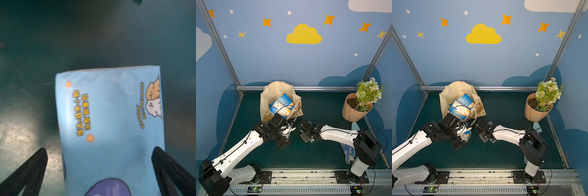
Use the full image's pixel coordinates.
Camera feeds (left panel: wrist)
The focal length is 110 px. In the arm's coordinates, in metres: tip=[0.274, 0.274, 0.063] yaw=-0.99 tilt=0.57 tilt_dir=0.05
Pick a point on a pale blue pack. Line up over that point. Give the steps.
Pale blue pack: pixel (109, 118)
Spot straight below the gripper: (97, 156)
Error right in the image ≈ 0.006 m
Error up in the image ≈ 0.032 m
Image right, in the arm's axes = (cos(yaw), sin(yaw)) = (cos(-0.99), sin(-0.99)) = (0.549, -0.836)
Image up, in the arm's axes = (-sin(yaw), cos(yaw)) = (0.836, 0.549)
Move = error right × image right + error up × image up = 0.006 × (0.549, -0.836) + 0.032 × (0.836, 0.549) = (0.030, 0.013) m
New position = tip + move = (0.274, 0.274) + (0.030, 0.013) = (0.304, 0.287) m
Distance to move = √(0.030² + 0.013²) = 0.033 m
Lined up before the move (within 0.02 m)? 0.033 ≥ 0.02, so no
